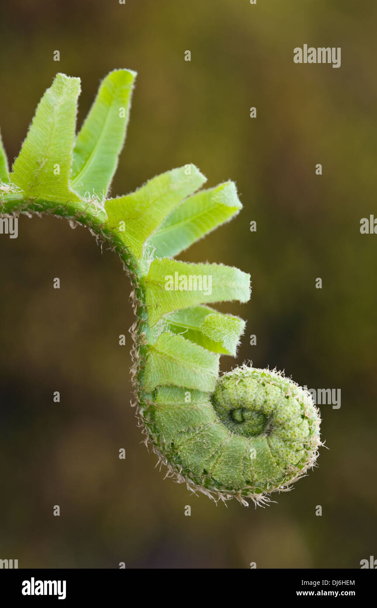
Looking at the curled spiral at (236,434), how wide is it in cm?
about 2.3cm
